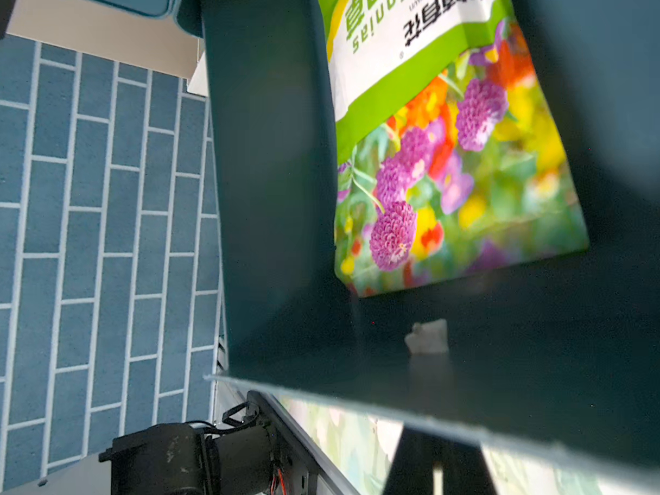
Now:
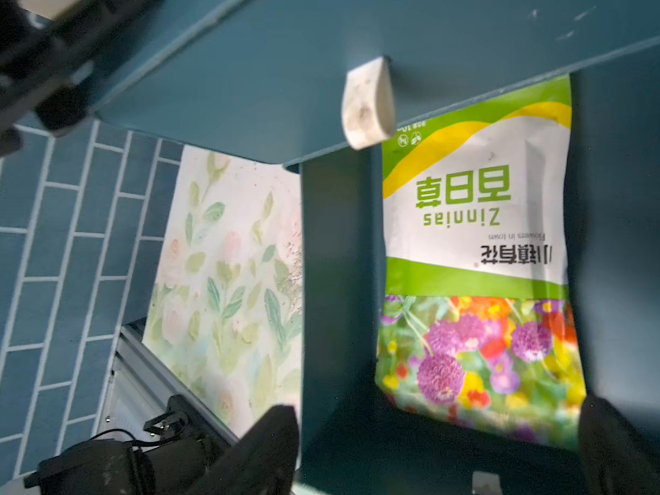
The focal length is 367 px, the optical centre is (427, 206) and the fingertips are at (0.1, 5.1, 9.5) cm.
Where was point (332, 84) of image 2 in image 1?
out of view
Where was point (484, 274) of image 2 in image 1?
[411, 59]
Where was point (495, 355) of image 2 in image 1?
[443, 166]
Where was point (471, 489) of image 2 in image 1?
[408, 345]
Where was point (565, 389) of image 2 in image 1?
[533, 159]
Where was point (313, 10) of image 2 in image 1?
out of view
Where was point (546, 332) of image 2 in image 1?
[494, 90]
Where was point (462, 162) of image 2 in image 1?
out of view
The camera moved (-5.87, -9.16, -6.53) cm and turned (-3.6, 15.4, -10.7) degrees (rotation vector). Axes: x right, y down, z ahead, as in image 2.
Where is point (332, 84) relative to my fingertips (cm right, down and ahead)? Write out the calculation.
Same point in image 1: out of view, so can't triangulate
Estimated depth: about 11.3 cm
Right of the camera: about -2.9 cm
Down from the camera: about -3.5 cm
Offset = (right, down, depth) - fingertips = (-2.9, -3.5, 11.3) - (0.1, 5.1, 9.5) = (-3.0, -8.6, 1.8) cm
Between the fingers? no
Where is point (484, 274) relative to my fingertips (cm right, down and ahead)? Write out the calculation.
Same point in image 1: (411, 59)
Lens distortion: small
Corrected for the turn = (411, 59) rotated by (3.6, -15.4, 10.7) degrees = (340, 15)
Disparity in y = 15 - 274 = -259 px
Pixels from centre = 15 - 206 = -191 px
Depth = (focal length * move down - pixels from centre * move ahead) / disparity = (367 * (-9.16) - (-191) * (-6.53)) / (-259) = (-3361.72 - 1247.23) / (-259) = -4608.95 / (-259) = 17.8 cm
Right of the camera: about 2.8 cm
Down from the camera: about 3.1 cm
Offset = (right, down, depth) - fingertips = (2.8, 3.1, 17.8) - (0.1, 5.1, 9.5) = (2.7, -2.0, 8.3) cm
Between the fingers? no
